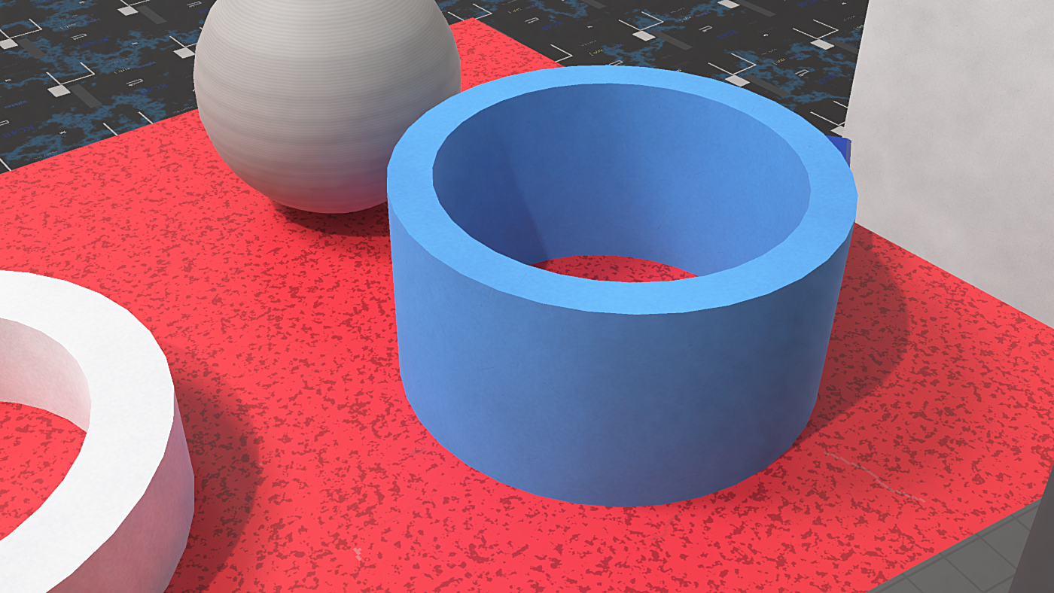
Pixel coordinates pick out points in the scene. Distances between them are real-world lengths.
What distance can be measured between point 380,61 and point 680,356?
10.8 centimetres

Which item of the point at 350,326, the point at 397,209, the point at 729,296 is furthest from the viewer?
the point at 350,326

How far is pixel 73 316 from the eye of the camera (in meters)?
0.238

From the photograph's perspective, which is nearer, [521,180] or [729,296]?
[729,296]

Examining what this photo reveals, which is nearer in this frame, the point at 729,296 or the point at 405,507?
the point at 729,296

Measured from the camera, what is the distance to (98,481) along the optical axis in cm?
20.3

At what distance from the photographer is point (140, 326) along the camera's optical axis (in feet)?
0.775

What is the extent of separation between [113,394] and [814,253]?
0.132m

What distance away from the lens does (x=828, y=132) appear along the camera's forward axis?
6.421ft

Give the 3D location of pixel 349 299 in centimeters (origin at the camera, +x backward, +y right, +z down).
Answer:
(-28.3, -4.2, 0.1)

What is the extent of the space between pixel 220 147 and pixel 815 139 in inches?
5.54

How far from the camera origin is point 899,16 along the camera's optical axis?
1.913ft

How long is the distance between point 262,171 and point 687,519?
13.1 cm

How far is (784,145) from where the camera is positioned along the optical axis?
25.1cm

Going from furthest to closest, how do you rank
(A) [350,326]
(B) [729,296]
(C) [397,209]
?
(A) [350,326], (C) [397,209], (B) [729,296]

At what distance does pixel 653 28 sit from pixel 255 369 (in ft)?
6.882

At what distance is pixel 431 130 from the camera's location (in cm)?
25.2

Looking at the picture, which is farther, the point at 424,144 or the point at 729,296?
the point at 424,144

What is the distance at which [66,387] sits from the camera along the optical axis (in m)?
0.241

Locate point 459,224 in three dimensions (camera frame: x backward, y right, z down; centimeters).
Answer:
(-26.8, -1.5, -1.6)

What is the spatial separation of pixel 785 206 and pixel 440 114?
7.7 cm

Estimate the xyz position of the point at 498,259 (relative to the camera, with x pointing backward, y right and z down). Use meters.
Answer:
(-0.215, -0.005, -0.007)

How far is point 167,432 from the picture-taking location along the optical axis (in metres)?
0.212
